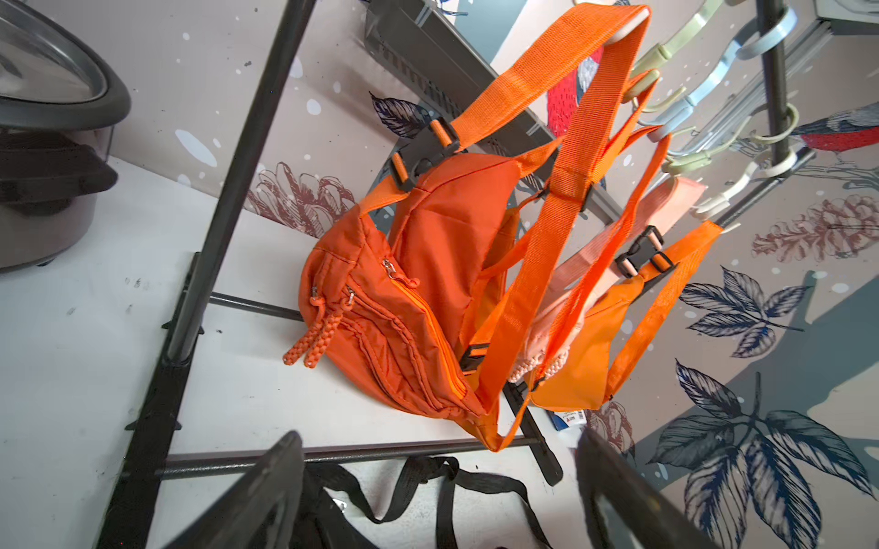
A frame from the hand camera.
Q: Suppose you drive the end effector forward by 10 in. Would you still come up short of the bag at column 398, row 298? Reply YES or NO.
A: NO
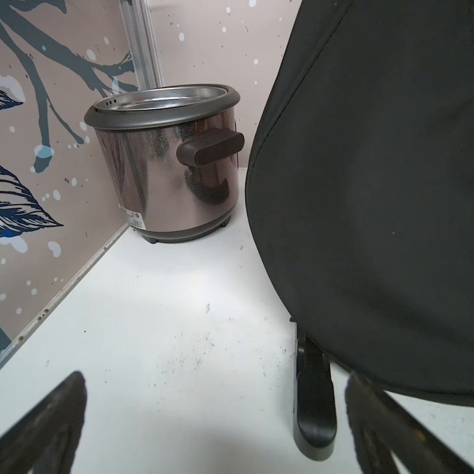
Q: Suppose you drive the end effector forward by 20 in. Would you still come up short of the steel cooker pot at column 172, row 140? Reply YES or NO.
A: NO
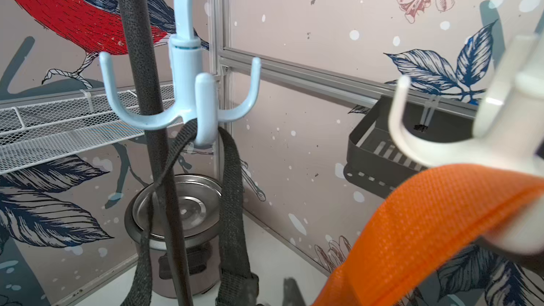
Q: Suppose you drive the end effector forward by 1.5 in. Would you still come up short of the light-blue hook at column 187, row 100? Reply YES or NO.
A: YES
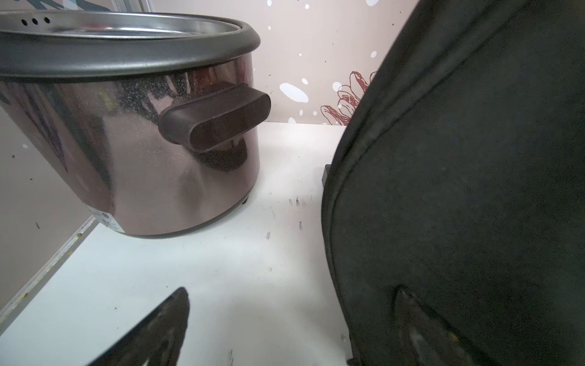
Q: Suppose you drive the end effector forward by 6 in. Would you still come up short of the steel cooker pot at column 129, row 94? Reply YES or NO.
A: NO
